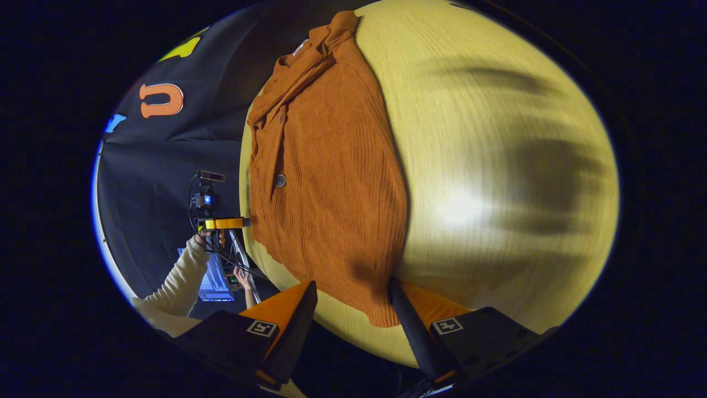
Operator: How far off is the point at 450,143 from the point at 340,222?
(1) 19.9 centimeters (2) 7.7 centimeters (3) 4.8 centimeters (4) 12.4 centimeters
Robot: (4) 12.4 centimeters
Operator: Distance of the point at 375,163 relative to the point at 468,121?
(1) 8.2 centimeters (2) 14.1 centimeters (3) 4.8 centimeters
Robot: (1) 8.2 centimeters
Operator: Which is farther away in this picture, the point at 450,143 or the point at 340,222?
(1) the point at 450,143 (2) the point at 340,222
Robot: (2) the point at 340,222
